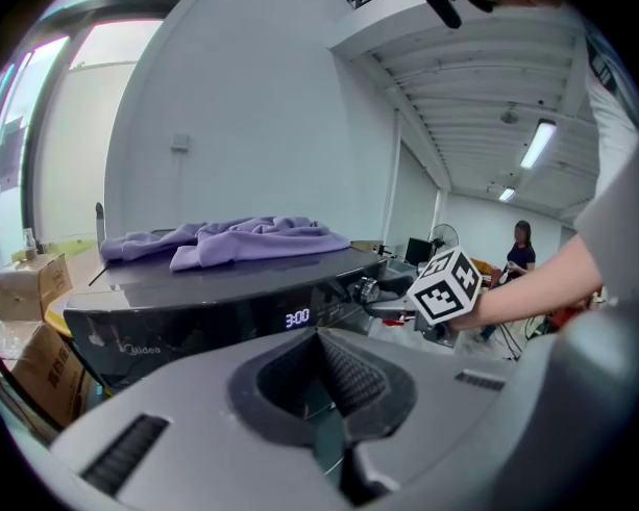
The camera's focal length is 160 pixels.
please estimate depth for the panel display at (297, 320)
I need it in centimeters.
Somewhere near 21.6 cm.
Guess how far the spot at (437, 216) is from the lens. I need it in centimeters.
About 385.7 cm from the camera.
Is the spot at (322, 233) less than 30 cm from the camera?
No.
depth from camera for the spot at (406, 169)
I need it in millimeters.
Around 2157 mm.
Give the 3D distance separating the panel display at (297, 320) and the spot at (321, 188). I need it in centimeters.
That's roughly 105.1 cm.
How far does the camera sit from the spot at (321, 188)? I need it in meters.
1.091 m from the camera.
